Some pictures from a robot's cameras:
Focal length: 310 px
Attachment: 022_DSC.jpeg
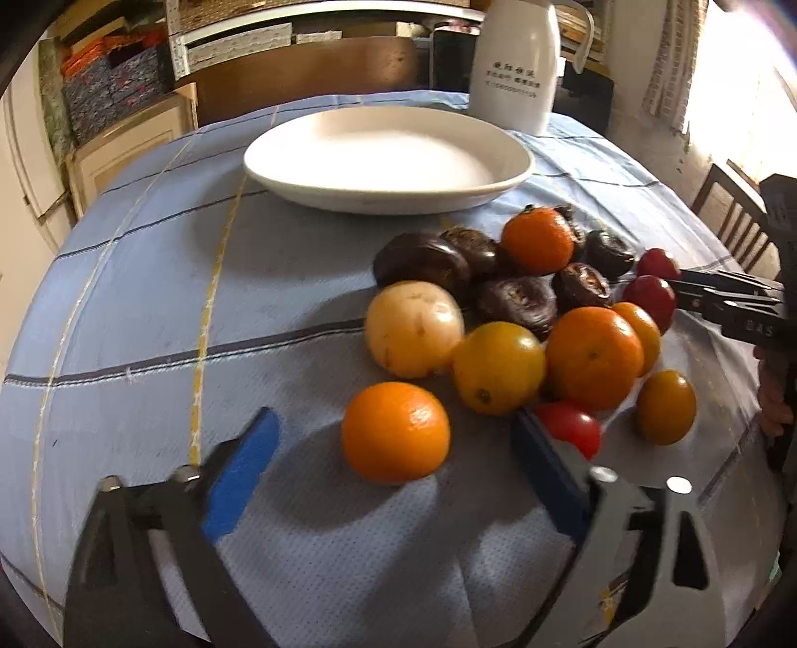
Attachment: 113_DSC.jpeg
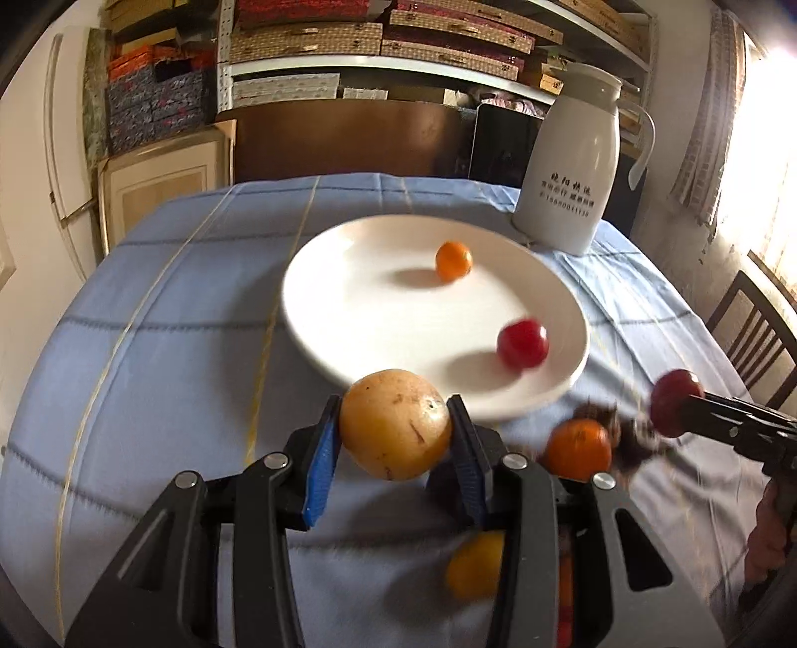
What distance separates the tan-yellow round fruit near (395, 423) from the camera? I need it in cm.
The distance from the camera to the tan-yellow round fruit near (395, 423) is 9.5cm.

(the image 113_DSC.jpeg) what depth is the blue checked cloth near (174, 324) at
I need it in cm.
The distance between the camera and the blue checked cloth near (174, 324) comes out to 22.2cm.

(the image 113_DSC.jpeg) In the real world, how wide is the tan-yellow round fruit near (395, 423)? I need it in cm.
The span of the tan-yellow round fruit near (395, 423) from edge to edge is 3.8cm.

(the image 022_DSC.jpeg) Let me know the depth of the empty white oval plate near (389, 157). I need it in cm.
Measured from the camera, the empty white oval plate near (389, 157) is 25.8cm away.

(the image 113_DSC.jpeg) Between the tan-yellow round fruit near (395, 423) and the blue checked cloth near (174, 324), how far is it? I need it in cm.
The estimated distance from the tan-yellow round fruit near (395, 423) to the blue checked cloth near (174, 324) is 23.5cm.

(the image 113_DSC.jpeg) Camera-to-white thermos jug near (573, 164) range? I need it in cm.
The distance from the camera to the white thermos jug near (573, 164) is 31.9cm.

